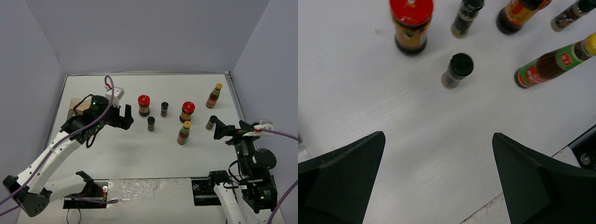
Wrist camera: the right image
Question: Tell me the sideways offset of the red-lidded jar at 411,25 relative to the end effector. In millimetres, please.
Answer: 46 millimetres to the left.

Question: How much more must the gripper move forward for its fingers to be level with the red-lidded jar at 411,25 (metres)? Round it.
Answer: 0.19 metres more.

